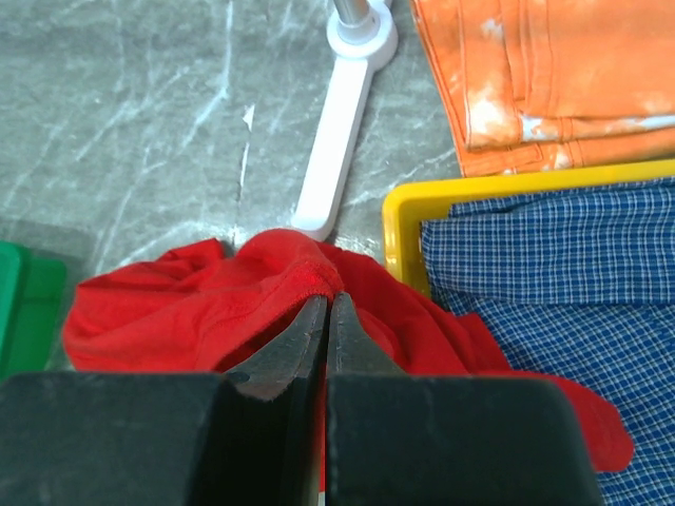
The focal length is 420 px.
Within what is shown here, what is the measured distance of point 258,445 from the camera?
49mm

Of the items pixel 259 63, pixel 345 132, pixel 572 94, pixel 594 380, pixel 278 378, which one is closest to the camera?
pixel 278 378

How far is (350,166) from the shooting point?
362 millimetres

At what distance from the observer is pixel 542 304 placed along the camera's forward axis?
279mm

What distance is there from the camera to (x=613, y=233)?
0.860 feet

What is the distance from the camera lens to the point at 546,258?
0.27 m

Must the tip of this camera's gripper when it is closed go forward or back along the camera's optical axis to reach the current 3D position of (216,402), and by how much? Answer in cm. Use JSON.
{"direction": "back", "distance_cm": 11.4}

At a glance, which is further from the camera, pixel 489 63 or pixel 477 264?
pixel 489 63

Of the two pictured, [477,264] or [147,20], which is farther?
[147,20]

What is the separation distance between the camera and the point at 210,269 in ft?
1.10

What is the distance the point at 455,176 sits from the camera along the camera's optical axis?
1.119ft

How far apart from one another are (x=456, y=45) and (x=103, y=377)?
36.6 cm

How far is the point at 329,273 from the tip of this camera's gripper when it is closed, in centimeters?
1.1

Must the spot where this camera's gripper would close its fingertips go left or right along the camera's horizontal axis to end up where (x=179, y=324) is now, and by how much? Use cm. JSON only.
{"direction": "left", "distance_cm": 10.8}

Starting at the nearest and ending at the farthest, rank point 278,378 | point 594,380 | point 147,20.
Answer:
1. point 278,378
2. point 594,380
3. point 147,20

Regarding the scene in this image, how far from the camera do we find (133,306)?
1.045ft

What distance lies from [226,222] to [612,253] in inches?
12.09

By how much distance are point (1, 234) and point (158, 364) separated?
29.8 centimetres

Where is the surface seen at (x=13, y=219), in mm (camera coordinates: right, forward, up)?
(-357, 440, 33)

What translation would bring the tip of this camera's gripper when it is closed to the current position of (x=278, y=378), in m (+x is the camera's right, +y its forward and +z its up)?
(-0.007, -0.075, -0.005)

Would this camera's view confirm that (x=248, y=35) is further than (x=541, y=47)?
Yes

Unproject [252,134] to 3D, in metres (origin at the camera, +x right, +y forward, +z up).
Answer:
(-0.087, 0.387, 0.109)

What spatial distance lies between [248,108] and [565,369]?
1.110 feet

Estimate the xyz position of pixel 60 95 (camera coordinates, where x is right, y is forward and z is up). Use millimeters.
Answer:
(-309, 444, 169)

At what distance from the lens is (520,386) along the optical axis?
0.109 ft

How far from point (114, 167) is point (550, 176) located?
399mm

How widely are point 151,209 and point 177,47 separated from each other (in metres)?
0.17
